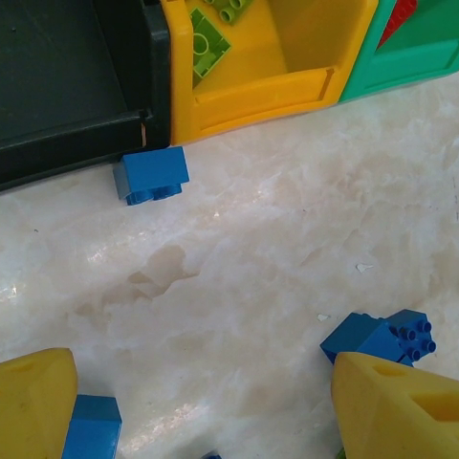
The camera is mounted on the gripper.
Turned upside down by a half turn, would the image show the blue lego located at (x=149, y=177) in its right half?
Yes
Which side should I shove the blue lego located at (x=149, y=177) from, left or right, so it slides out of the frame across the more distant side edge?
Left
